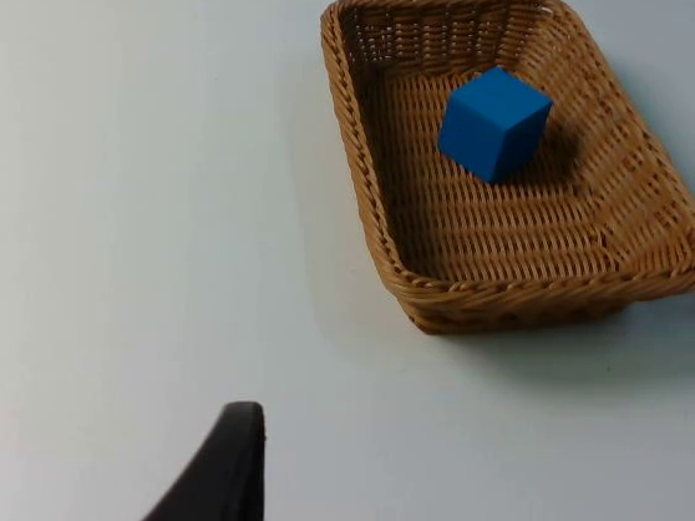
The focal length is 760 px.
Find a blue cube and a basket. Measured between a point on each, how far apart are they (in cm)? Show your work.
Blue cube: pixel (493, 121), depth ≈ 51.3 cm
Basket: pixel (586, 234), depth ≈ 52.2 cm
Gap in the image plane ≈ 9.9 cm
Depth gap = 52.2 − 51.3 = 0.9 cm
Total distance = √(gap in the image plane² + depth gap²) = √(9.9² + 0.9²) = 9.9 cm
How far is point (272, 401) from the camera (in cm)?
44.2
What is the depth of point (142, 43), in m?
0.664
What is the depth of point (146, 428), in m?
0.428
